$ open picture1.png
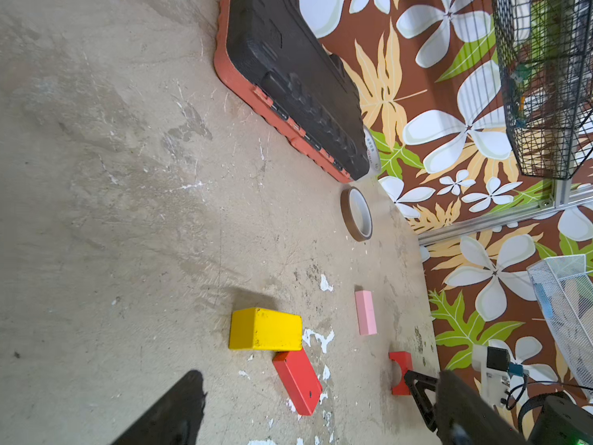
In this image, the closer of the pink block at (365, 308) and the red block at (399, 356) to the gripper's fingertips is the pink block.
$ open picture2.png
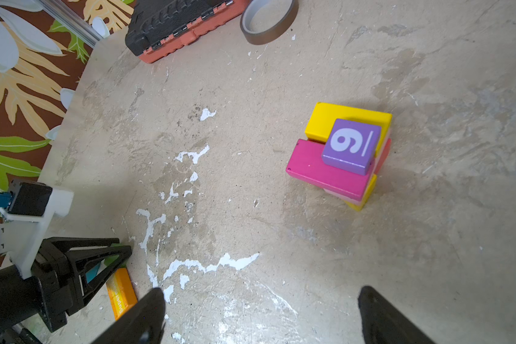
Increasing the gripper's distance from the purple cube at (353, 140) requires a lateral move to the left.
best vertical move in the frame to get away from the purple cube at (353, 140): down
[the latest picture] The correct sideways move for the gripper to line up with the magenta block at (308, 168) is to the right.
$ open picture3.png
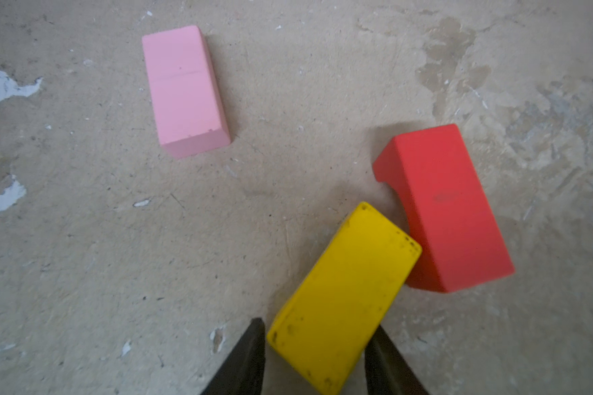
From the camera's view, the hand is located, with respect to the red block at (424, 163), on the left.
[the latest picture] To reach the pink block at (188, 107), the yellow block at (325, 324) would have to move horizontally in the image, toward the left.
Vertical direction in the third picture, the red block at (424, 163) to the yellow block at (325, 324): down.
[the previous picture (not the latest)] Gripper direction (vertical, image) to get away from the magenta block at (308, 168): down.
